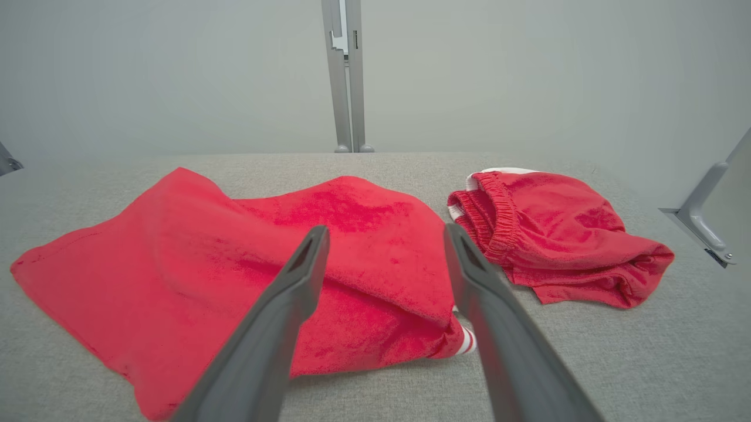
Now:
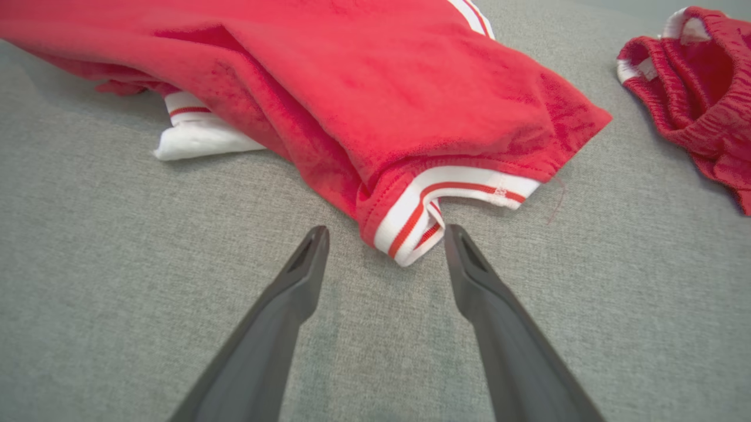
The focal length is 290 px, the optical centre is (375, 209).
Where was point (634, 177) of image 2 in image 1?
hidden
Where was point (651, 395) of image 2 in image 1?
out of view
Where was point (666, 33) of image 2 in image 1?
[468, 188]
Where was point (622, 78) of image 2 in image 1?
[453, 218]
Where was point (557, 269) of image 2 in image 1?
[409, 380]
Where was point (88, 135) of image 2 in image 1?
[58, 339]
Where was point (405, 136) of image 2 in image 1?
hidden
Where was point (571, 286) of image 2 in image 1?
[419, 392]
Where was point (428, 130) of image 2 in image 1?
hidden
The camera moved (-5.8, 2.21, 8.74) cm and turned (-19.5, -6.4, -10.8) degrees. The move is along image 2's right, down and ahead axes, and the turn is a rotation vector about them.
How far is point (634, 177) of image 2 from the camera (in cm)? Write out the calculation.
Match in image 1: hidden, so can't triangulate
Depth: about 16.9 cm
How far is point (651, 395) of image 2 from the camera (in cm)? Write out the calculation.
Match in image 1: out of view, so can't triangulate
Depth: about 12.0 cm
